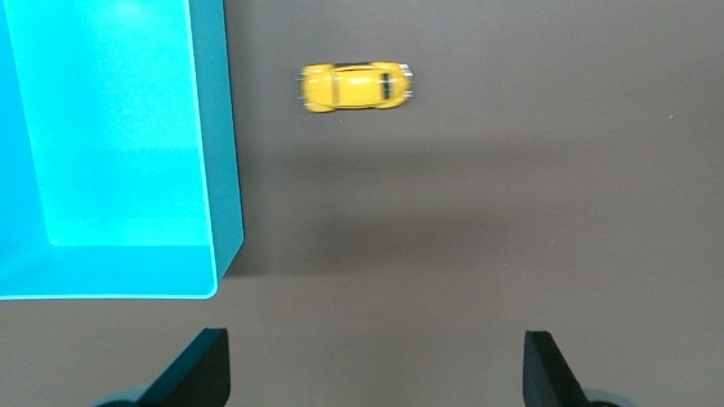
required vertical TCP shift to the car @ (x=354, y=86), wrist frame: up by 3.8 inches
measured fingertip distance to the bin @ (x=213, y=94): 14.2 inches
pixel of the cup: not in frame
